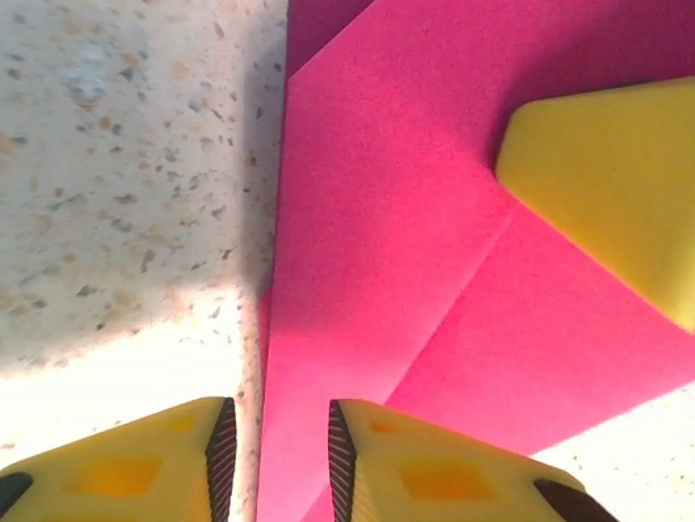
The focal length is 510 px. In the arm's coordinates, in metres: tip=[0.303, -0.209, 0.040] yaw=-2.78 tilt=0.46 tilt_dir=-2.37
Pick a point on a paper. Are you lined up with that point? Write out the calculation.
Paper: at (404, 248)
Where the gripper would land: (228, 345)
Gap right in the image ≈ 0.032 m
Gap up in the image ≈ 0.026 m
Image right, in the arm's axes = (cos(yaw), sin(yaw)) = (cos(-2.78), sin(-2.78)) = (-0.935, -0.354)
Image up, in the arm's axes = (-sin(yaw), cos(yaw)) = (0.354, -0.935)
Move = gap right * image right + gap up * image up = 0.032 * (-0.935, -0.354) + 0.026 * (0.354, -0.935) = (-0.021, -0.036) m
Goal = tip + move = (0.303, -0.209) + (-0.021, -0.036) = (0.282, -0.245) m
Length of the move = sqrt((-0.021)^2 + (-0.036)^2) = 0.042 m
Lined up (within 0.02 m)? 0.042 >= 0.02, so no
